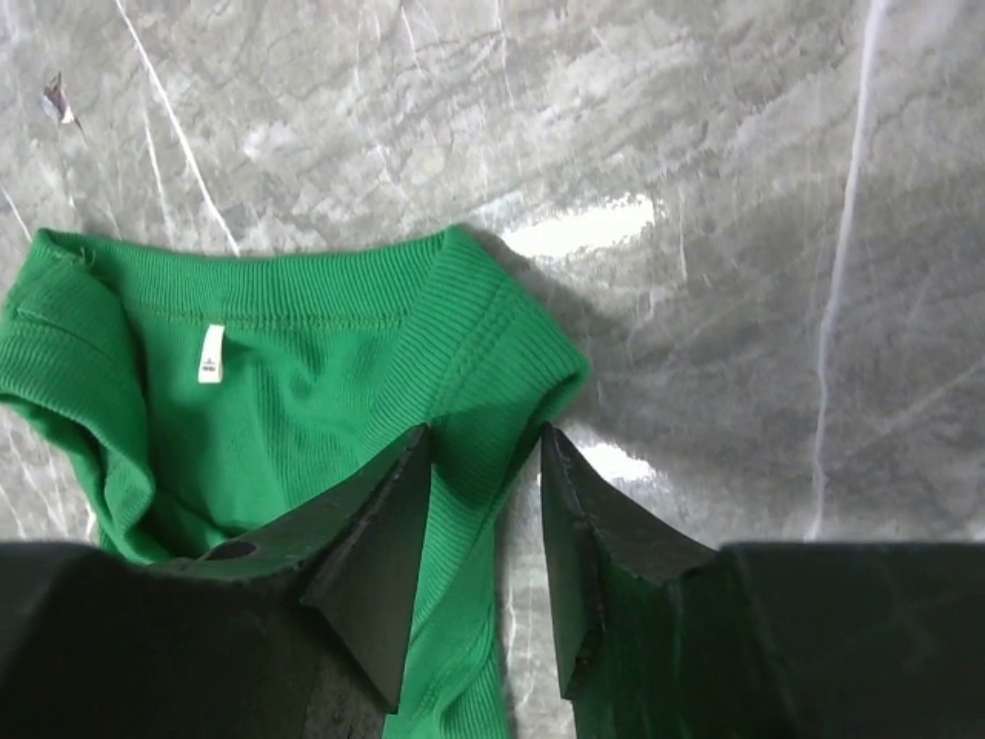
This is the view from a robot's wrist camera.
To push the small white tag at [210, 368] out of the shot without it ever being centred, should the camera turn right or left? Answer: right
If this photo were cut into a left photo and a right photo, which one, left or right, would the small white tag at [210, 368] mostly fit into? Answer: left
